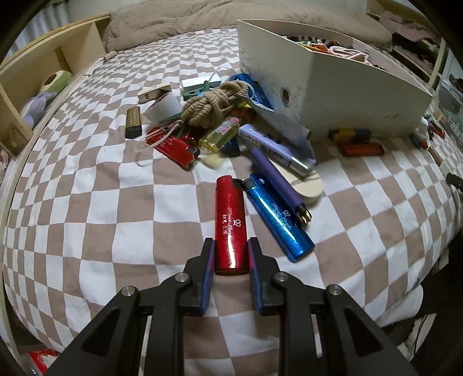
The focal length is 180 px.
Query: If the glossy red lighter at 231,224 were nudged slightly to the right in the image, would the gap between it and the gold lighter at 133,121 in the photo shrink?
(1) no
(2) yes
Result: (1)
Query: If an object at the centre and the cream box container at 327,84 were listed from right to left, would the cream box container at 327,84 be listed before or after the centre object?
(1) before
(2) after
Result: (1)
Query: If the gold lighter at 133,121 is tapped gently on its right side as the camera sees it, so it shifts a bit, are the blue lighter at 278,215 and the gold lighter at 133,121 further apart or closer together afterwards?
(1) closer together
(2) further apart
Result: (2)
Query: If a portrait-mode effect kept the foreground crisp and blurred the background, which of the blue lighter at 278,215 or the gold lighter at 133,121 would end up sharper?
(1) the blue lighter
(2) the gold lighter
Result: (1)
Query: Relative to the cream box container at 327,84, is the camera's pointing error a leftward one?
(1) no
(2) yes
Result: (2)
